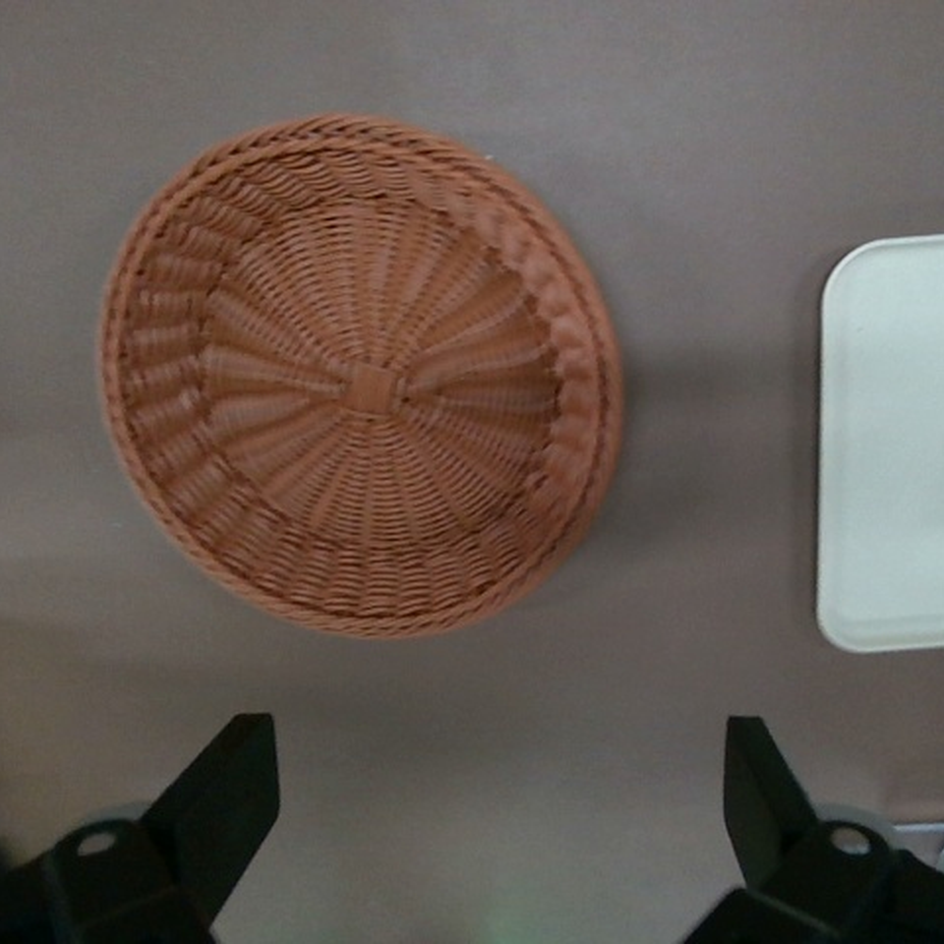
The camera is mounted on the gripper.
### The basket width? Answer in inches. Roughly is fine. Number only.
11

### Where along the depth axis is the basket, counting from the camera? Answer in inches. Roughly is fine. Number only.
18

